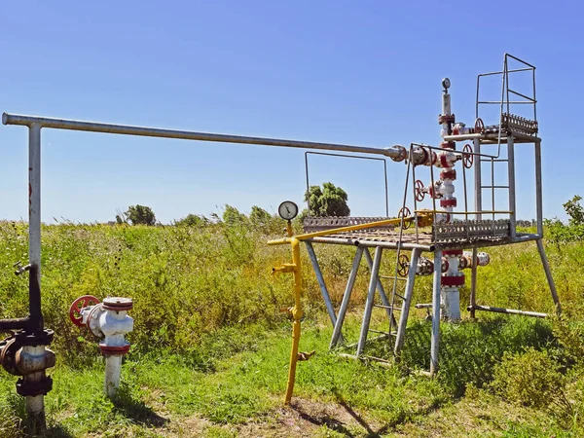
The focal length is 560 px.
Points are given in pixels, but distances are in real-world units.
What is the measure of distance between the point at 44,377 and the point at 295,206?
2585mm

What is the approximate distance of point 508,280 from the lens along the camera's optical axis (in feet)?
31.5

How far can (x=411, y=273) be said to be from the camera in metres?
5.98

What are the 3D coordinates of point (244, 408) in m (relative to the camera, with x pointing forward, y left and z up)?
(4.97, 0.42, -1.69)

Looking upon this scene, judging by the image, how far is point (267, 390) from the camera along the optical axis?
555 centimetres

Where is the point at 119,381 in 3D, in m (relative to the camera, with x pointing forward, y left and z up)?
(4.93, 1.53, -1.44)

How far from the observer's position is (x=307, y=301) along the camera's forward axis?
9.86m

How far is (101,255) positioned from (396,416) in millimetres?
6127

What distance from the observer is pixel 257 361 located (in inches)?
257

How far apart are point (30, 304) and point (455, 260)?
18.6 feet

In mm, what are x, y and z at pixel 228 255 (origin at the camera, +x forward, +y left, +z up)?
(11898, 1363, -781)

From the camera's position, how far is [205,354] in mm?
6898

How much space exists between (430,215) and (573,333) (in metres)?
2.38

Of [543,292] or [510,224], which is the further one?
[543,292]

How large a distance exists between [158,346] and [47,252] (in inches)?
166

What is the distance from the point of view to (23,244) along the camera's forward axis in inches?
371

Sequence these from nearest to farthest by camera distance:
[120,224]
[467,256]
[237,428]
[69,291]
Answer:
[237,428] → [69,291] → [467,256] → [120,224]

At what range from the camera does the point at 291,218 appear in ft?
17.3

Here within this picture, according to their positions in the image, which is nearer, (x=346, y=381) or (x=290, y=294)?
(x=346, y=381)

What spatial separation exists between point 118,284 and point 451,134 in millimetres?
5096

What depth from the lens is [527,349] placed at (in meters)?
4.79

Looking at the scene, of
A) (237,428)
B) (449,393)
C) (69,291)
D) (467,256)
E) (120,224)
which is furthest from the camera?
(120,224)

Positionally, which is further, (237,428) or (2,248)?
(2,248)
